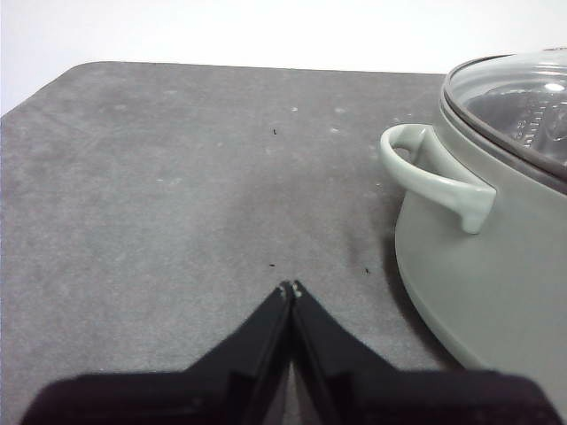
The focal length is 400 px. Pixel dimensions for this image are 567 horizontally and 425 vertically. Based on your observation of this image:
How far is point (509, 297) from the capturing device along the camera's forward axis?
0.183 m

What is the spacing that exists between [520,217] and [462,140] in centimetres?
4.8

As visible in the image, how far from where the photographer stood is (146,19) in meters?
0.679

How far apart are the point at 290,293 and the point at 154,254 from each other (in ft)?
0.719

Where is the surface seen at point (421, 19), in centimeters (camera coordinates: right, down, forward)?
(22.4, -33.2, 69.1)

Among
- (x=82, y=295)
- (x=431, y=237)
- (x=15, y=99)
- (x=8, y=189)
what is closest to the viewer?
(x=431, y=237)

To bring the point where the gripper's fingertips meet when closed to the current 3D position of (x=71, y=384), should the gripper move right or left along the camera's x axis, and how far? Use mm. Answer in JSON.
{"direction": "left", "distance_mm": 30}

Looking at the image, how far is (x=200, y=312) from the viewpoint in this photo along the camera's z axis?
0.877ft

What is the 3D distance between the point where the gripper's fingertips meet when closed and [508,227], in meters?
0.106

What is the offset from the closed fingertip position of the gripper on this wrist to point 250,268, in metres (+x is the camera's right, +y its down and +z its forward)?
(-0.030, 0.015, 0.170)

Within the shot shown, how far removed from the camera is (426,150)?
22.3cm

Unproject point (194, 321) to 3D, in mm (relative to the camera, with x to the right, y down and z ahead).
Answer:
(-62, 71, 261)

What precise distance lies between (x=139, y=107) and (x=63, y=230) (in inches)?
10.76

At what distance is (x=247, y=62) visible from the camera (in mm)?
725

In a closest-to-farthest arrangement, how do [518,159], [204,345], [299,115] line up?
1. [518,159]
2. [204,345]
3. [299,115]

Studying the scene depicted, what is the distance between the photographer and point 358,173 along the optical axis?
16.85 inches

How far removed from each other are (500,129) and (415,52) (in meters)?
0.495

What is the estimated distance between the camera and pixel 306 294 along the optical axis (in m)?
0.117

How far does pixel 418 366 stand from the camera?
0.242 m

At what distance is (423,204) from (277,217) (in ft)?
0.508

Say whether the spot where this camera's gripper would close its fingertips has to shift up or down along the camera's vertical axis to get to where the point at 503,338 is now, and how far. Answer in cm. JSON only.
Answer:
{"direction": "down", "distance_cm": 3.3}

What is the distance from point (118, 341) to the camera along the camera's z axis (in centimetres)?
24.7

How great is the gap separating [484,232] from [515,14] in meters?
0.679

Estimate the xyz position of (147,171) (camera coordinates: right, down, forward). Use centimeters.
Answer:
(-14.6, -4.3, 41.3)

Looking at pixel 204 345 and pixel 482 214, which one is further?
pixel 204 345

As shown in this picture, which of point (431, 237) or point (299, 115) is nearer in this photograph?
point (431, 237)

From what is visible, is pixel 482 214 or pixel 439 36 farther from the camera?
pixel 439 36
